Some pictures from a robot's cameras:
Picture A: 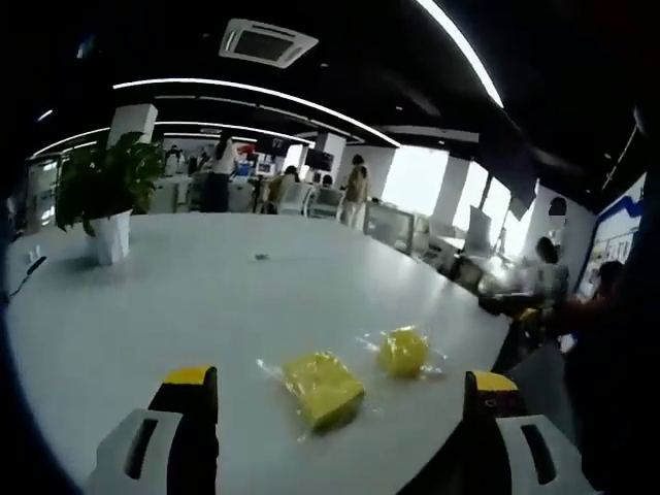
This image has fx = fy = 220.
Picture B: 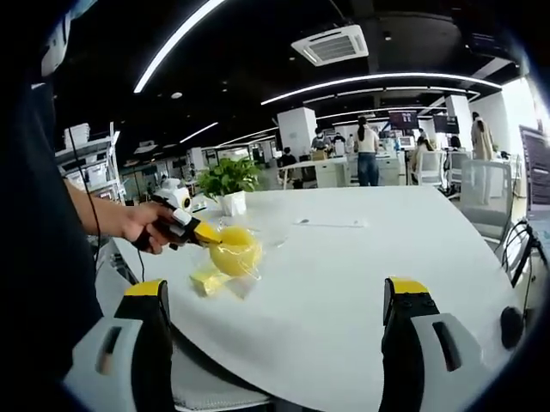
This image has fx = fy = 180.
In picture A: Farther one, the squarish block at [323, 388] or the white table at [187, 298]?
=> It would be the white table.
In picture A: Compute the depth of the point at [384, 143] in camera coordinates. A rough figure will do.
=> Roughly 4.6 m.
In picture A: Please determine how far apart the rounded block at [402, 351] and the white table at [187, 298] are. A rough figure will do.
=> Best guess: 0.4 m.
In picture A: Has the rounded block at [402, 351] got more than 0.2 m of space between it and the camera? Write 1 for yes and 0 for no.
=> 1
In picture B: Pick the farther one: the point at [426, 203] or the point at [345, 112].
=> The point at [345, 112] is the farther one.
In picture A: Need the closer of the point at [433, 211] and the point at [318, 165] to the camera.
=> The point at [318, 165], it seems.
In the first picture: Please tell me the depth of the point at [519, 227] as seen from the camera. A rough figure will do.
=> 2.7 m or so.
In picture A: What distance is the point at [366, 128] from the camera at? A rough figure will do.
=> 3.8 m from the camera.
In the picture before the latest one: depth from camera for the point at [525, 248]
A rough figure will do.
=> Depth: 2.6 m.
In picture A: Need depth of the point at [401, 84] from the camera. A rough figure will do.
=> 2.2 m, roughly.
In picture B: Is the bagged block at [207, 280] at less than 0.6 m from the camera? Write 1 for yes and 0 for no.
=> 1
